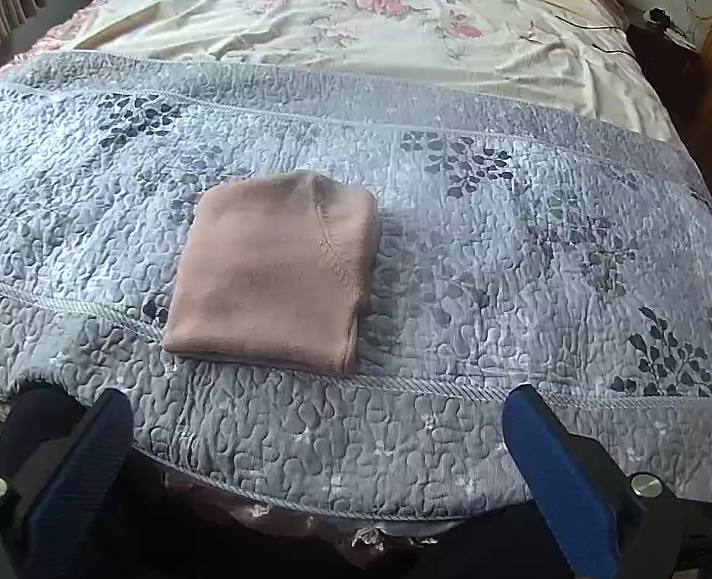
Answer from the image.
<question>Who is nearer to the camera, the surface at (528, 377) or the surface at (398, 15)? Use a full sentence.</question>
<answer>Measured from the camera, the closer of the surface at (528, 377) and the surface at (398, 15) is the surface at (528, 377).</answer>
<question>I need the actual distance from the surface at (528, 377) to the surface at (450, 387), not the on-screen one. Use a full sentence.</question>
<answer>The vector from the surface at (528, 377) to the surface at (450, 387) has a length of 9.6 centimetres.</answer>
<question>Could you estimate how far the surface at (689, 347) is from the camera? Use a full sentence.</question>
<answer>In camera coordinates, the surface at (689, 347) has a depth of 53.4 centimetres.</answer>
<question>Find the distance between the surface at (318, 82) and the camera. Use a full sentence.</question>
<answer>The camera sees the surface at (318, 82) at a depth of 88.1 centimetres.</answer>
